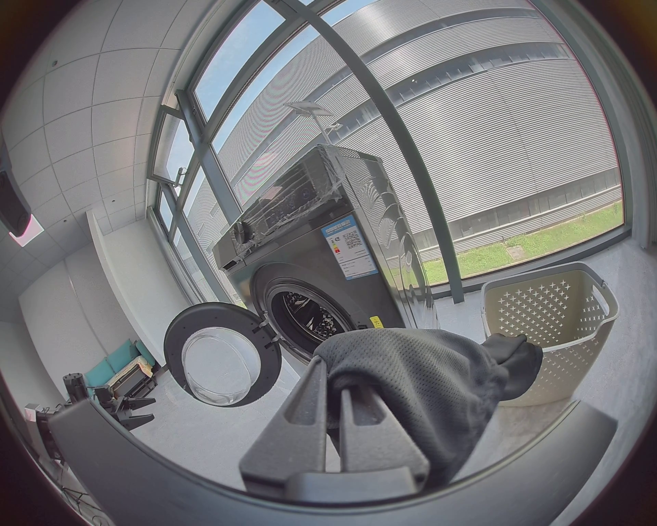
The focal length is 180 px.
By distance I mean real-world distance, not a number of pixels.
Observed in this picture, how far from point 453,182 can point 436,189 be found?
0.314 feet

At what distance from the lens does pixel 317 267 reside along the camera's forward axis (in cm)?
36.3

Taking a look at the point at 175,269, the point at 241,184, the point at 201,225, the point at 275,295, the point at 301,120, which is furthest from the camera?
the point at 175,269

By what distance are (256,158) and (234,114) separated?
0.511 meters

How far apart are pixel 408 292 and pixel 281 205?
326 millimetres

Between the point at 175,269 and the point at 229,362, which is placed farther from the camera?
the point at 175,269

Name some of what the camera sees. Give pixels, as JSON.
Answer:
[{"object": "basket", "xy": [548, 322]}]

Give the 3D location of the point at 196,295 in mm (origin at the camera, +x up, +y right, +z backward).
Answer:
(-700, -2824, -3223)

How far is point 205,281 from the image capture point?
2.828 meters

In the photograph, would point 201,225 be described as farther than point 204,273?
No

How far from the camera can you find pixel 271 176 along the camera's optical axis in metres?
1.244

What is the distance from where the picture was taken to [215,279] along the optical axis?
8.278ft

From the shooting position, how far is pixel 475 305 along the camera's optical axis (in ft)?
2.505

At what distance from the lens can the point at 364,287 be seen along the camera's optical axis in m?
0.328

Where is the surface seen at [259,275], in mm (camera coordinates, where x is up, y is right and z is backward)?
(-40, -208, -506)

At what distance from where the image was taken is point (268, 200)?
34.6 cm

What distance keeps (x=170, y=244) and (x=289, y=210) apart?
430.7 centimetres

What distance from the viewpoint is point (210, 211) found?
1835mm
